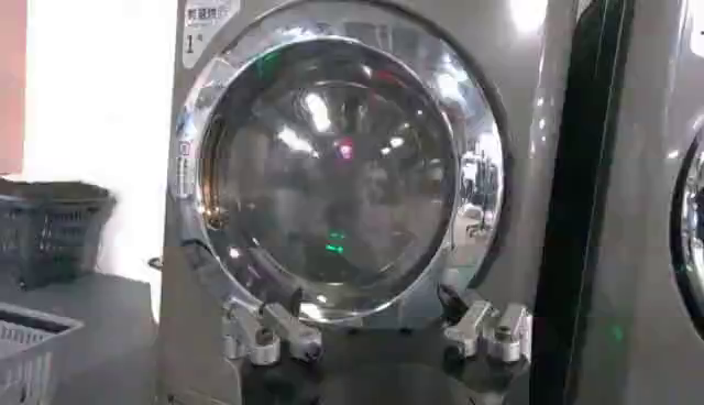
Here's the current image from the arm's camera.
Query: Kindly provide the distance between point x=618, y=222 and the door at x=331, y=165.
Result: Somewhere around 493 mm.
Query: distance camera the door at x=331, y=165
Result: I'd estimate 678 mm.
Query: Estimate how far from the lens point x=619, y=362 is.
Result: About 579 mm from the camera.
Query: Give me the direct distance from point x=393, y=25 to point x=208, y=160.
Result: It's about 405 mm.
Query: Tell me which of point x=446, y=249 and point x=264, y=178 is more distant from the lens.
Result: Point x=264, y=178 is the more distant one.
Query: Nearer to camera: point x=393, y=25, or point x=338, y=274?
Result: Should be point x=393, y=25.
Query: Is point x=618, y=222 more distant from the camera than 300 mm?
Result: yes
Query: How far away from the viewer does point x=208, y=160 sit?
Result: 680 mm.
